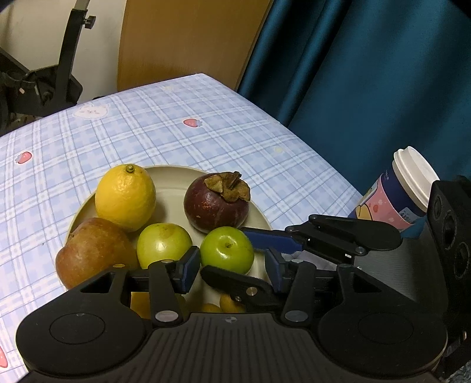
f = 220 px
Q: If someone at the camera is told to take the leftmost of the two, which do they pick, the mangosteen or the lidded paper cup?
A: The mangosteen.
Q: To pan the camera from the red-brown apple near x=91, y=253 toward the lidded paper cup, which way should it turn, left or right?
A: Right.
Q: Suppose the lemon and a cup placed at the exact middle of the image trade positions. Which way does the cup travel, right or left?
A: Left.
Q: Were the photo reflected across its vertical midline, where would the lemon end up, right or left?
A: Right.
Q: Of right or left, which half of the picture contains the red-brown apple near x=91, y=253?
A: Left.
